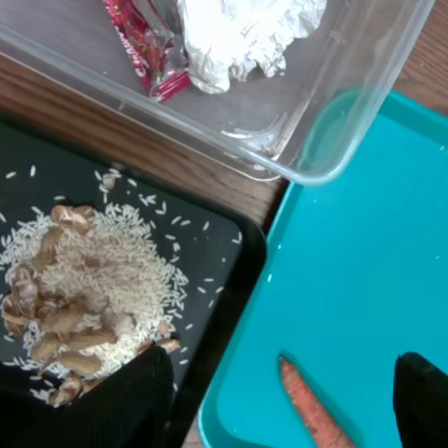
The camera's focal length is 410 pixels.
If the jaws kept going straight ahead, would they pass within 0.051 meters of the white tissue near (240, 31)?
no
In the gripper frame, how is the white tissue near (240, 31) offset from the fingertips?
0.025 meters to the left; 0.070 meters up; 0.188 meters forward
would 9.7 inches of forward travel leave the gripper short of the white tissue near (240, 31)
no
